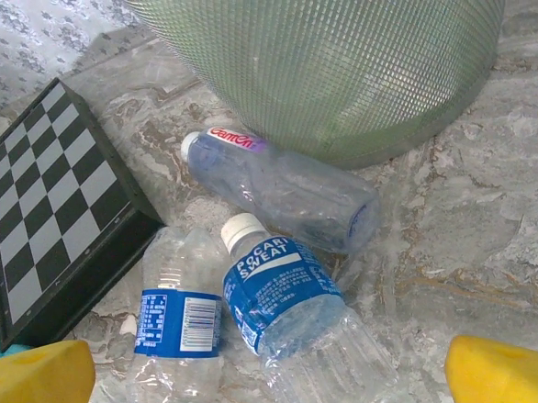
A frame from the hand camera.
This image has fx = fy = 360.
**Question:** If you're looking at the blue-capped bottle at (176, 364) in the image and want to look at the labelled bottle at (317, 202) next, which way do you shift your gaze, left or right?
**Answer:** right

**Question:** After trading the spots of the labelled bottle at (317, 202) and the blue-capped bottle at (176, 364), which way would the blue-capped bottle at (176, 364) have moved in the picture, right or left?
**Answer:** right

**Question:** If pixels are streamed from the bottom row upward, does the labelled bottle at (317, 202) arrive before the blue-capped bottle at (176, 364)?
**Answer:** no

